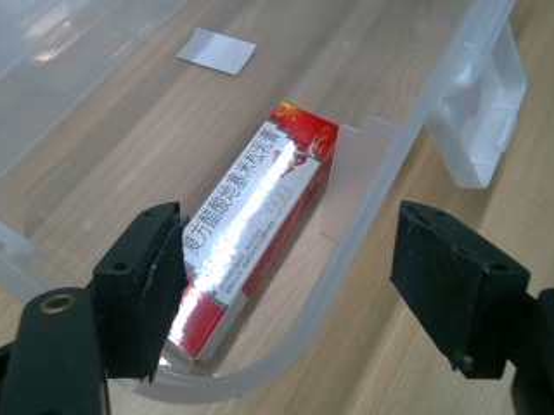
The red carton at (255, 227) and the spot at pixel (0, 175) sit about 17.7 cm from each other.
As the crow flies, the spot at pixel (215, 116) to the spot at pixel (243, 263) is 11.8 cm.
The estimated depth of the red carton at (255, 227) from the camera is 18.6 cm.
